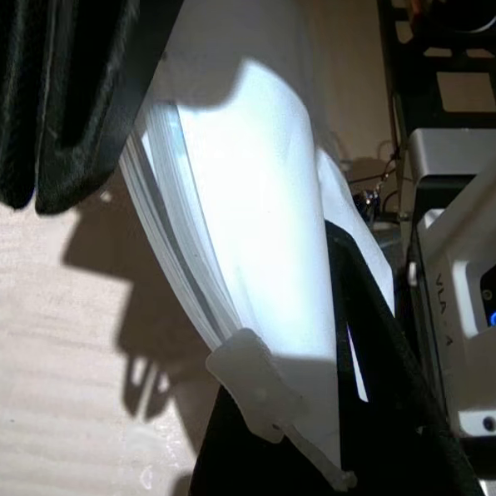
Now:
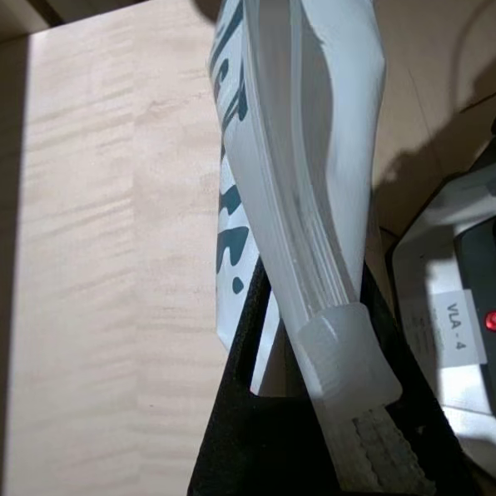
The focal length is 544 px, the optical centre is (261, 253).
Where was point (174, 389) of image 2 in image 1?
[42, 404]
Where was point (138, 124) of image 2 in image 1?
hidden
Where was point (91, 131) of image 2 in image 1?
out of view
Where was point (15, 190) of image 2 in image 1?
out of view
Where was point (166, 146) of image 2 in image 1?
hidden
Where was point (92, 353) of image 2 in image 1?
out of view
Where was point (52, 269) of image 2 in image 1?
out of view
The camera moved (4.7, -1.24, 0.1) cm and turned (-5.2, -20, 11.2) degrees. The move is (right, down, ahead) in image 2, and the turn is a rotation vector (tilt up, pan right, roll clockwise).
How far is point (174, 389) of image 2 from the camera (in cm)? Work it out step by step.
Same point in image 1: (42, 404)
Lens distortion: small
Without the rotation = (42, 404) rotated by (5.2, 20, -11.2) degrees = (269, 362)
Disparity in x = 269 − 174 = 95 px
Pixels from centre = 269 − 261 = 8 px
Depth = (focal length × move right − pixels from centre × move ahead) ÷ disparity = (544 × 4.7 − 8 × 0.1) ÷ 95 = (2556.8 − 0.8) ÷ 95 = 2556 ÷ 95 = 26.9 cm
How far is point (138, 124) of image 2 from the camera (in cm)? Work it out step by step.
Same point in image 1: hidden, so can't triangulate
Depth by eye ≈ 32.5 cm
